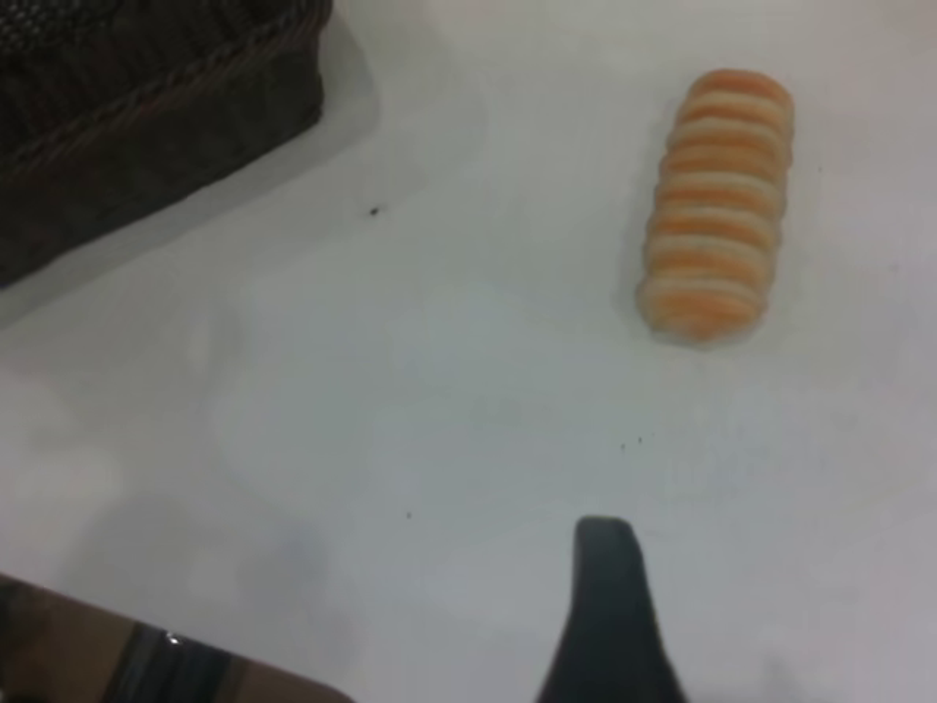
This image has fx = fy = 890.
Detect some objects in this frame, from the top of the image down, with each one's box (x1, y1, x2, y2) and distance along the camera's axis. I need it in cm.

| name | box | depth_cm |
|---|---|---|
| dark brown woven basket | [0, 0, 332, 286] | 42.7 |
| brown bread roll | [638, 70, 794, 343] | 42.3 |

